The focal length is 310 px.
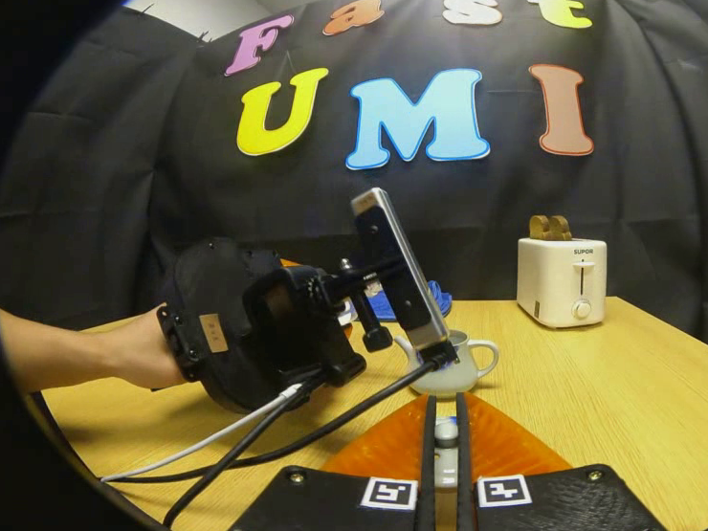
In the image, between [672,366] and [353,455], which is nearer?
[353,455]

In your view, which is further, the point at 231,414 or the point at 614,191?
the point at 614,191

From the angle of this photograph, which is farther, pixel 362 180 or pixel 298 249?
pixel 298 249

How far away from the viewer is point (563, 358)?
0.314m

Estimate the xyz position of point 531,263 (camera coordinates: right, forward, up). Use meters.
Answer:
(0.326, 0.498, 0.004)

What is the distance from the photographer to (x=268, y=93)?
802 mm

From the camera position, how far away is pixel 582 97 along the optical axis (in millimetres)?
511

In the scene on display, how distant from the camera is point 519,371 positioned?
308 mm

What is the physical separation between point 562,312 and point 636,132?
61.4cm

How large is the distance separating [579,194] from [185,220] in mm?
1116

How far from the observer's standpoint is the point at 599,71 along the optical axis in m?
0.470

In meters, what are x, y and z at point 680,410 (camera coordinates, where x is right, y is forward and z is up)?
(0.285, 0.125, -0.165)

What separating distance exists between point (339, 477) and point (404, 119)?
788 mm

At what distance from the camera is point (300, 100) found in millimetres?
765

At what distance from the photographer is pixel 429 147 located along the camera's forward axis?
666 mm

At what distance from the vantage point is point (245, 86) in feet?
2.693

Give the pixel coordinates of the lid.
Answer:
(447, 432)

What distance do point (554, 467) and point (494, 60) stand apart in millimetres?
920
